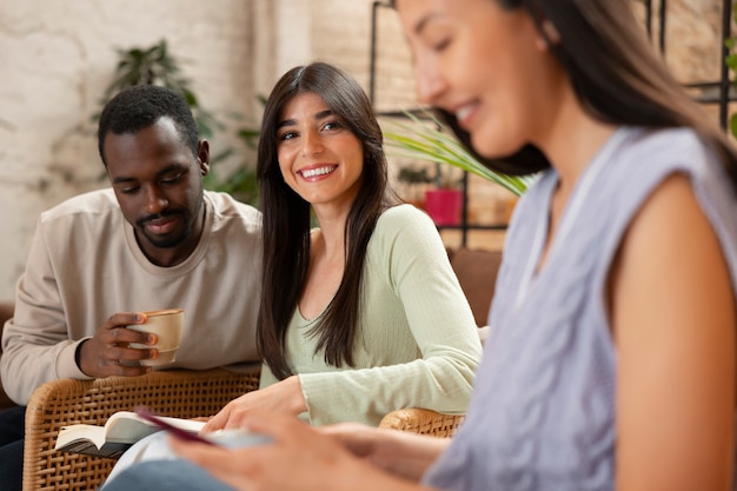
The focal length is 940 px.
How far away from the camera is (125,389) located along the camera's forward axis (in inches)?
80.1

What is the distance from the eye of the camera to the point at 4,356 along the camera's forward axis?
214 cm

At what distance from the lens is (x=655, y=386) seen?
0.68 metres

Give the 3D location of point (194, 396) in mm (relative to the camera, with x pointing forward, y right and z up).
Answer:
(2152, -397, -345)

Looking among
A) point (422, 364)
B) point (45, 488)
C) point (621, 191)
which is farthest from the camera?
point (45, 488)

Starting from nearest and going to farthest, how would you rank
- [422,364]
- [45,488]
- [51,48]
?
[422,364] → [45,488] → [51,48]

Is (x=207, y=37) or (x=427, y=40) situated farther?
(x=207, y=37)

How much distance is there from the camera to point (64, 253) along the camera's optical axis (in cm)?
212

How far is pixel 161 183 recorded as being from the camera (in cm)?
206

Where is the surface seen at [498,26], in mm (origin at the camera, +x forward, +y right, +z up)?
(768, 106, 179)

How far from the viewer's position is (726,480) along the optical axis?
0.69 m

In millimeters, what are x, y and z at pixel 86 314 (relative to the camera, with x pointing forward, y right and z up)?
(2154, -646, -159)

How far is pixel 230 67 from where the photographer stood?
17.6 ft

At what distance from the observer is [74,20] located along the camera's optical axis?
4738mm

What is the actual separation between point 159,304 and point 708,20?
5976 mm

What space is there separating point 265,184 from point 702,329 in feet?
4.71

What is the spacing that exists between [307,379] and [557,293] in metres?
0.87

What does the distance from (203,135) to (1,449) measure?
3004 mm

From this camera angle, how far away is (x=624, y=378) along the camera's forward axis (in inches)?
27.7

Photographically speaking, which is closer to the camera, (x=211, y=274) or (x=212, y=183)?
(x=211, y=274)

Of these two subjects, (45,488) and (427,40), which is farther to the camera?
(45,488)

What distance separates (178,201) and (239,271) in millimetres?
226

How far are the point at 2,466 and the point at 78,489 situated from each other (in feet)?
0.65
